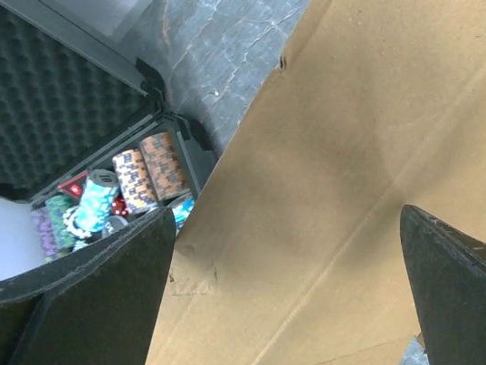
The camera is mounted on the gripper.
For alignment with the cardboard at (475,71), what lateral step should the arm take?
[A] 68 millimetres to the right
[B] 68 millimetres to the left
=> A
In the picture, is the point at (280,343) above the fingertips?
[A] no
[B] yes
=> A
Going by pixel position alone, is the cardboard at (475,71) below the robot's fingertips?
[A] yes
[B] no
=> B
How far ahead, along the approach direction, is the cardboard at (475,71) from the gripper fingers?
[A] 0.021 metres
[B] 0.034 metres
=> B
